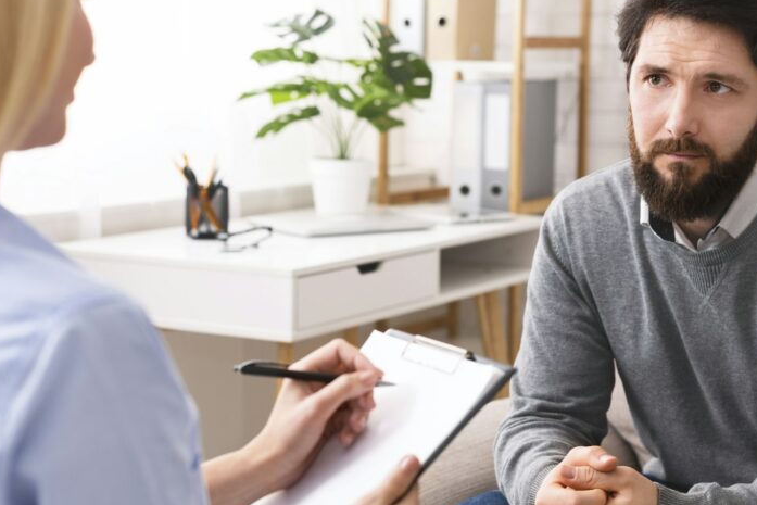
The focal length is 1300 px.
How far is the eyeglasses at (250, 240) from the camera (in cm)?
266.8
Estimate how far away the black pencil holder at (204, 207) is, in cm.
265.8
